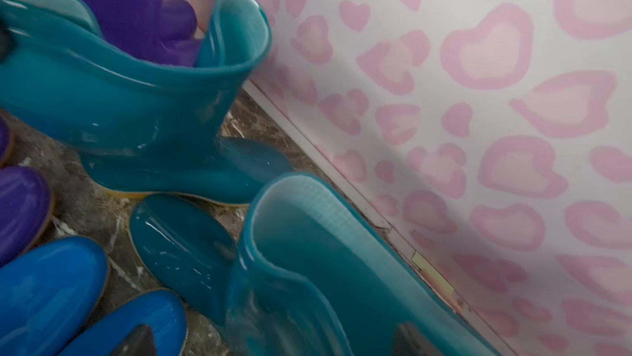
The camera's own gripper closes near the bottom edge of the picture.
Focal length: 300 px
lateral correction for the paper-stuffed teal boot near (x=139, y=115): left
gripper approach distance the paper-stuffed teal boot near (x=139, y=115): 11 cm
wrist image vertical delta from the gripper axis to the paper-stuffed teal boot near (x=139, y=115): 4 cm up
